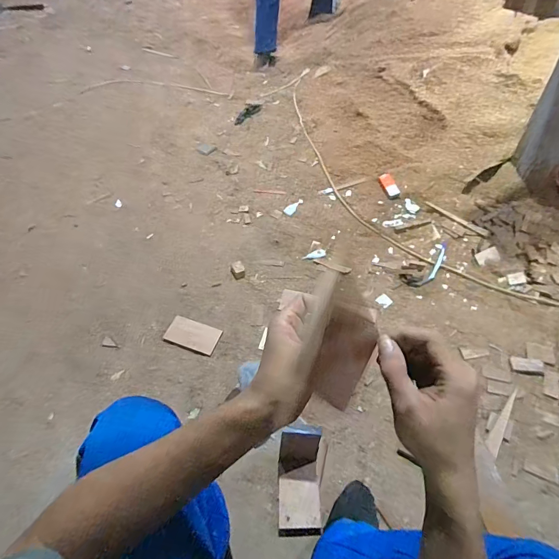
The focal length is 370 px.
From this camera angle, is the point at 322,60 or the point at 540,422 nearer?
the point at 540,422

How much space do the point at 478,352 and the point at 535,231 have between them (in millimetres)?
558

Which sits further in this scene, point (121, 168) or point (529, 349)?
point (121, 168)

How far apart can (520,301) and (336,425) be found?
72.7 centimetres

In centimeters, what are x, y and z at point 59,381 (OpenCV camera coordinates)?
(-61.4, 28.4, 102.4)

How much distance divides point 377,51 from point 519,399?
1884 mm

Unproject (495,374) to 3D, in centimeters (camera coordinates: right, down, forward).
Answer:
(60.9, 26.9, 103.8)

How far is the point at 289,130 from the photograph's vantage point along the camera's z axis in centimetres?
191.4

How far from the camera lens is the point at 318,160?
5.503ft

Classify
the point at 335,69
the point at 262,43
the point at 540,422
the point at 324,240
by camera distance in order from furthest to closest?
the point at 262,43, the point at 335,69, the point at 324,240, the point at 540,422

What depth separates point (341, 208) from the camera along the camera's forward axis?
1492 mm

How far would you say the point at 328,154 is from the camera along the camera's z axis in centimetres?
168.3

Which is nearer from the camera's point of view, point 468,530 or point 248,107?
point 468,530

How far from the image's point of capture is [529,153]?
4.243 feet

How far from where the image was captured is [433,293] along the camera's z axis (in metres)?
1.212

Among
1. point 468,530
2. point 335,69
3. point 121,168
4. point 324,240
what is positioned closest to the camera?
point 468,530

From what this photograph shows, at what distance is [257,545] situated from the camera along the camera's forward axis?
758 mm

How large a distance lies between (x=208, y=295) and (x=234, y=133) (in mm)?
1135

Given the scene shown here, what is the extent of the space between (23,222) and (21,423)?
83.1 centimetres

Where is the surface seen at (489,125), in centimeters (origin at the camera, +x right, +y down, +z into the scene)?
(83.4, -61.1, 145.7)

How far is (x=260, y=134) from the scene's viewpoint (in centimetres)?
194.4

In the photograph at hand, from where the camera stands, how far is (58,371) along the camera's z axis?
1.045m

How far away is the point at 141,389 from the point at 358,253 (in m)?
0.838
